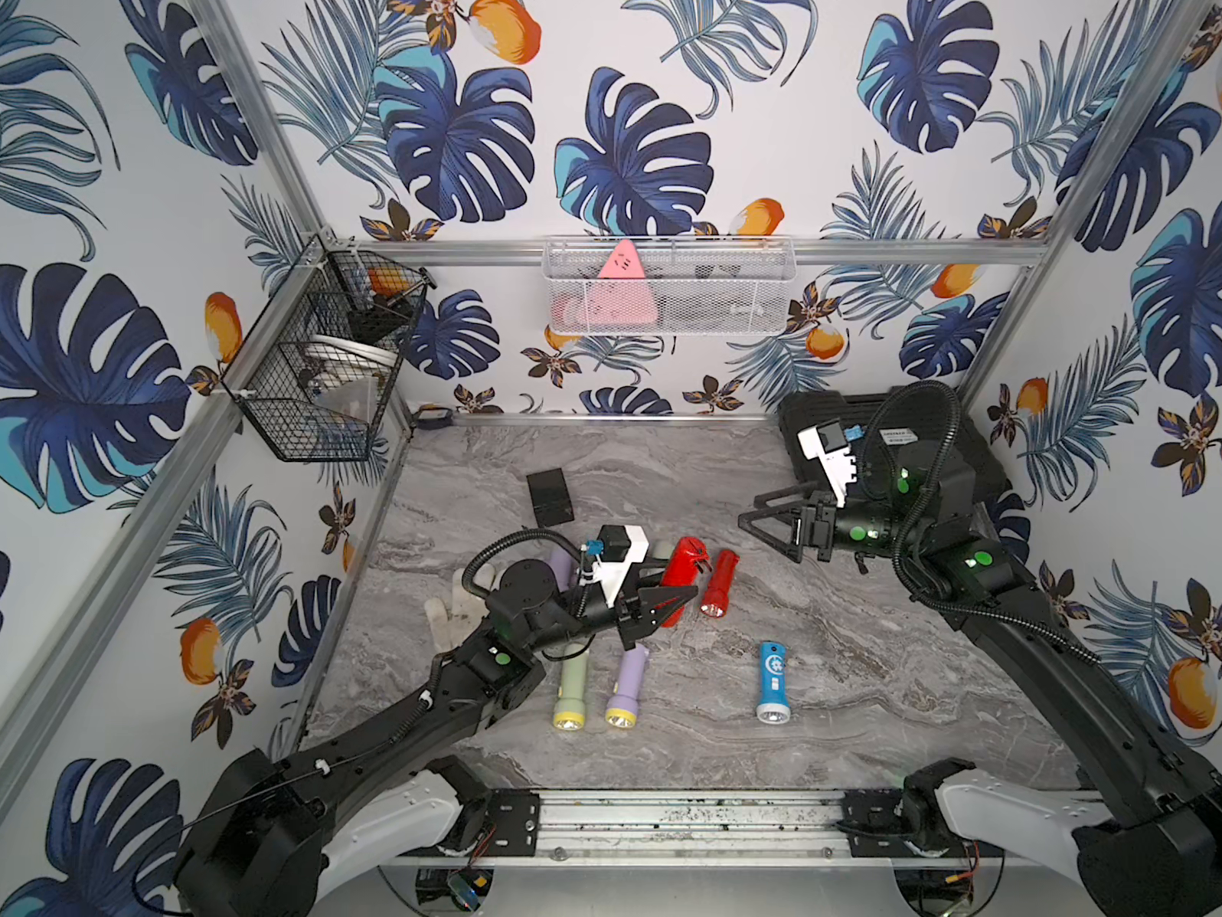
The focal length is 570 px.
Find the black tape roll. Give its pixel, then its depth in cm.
(431, 415), 124.0 cm
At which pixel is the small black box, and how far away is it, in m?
(549, 490), 1.074 m
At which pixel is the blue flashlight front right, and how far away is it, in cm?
(773, 708), 82.0 cm
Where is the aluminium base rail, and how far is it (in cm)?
(575, 827), 76.9 cm
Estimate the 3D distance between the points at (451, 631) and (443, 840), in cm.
34.3
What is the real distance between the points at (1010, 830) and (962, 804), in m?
0.059
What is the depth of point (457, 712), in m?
0.539
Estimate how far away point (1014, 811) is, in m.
0.551
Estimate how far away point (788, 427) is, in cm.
116.0
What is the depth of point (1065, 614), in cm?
92.9
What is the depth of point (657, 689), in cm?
88.3
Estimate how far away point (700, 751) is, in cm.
82.5
